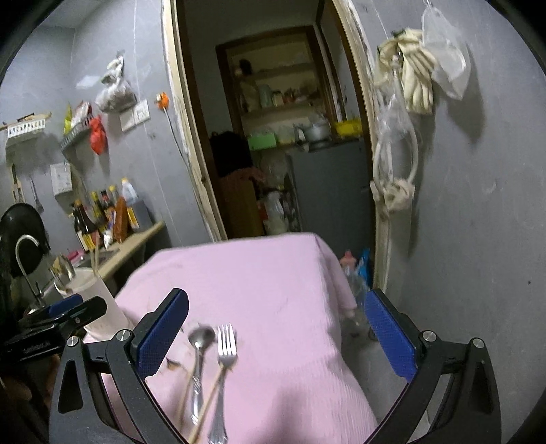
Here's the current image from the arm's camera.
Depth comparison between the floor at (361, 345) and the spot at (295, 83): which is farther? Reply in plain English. The spot at (295, 83) is further away.
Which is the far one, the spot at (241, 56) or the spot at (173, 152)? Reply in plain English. It's the spot at (241, 56).
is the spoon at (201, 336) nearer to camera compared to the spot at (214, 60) Yes
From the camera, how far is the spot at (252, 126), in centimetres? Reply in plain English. 185 centimeters, roughly.
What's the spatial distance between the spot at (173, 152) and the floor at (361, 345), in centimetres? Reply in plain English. It's about 123 centimeters.
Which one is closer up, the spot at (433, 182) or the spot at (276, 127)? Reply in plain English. the spot at (433, 182)
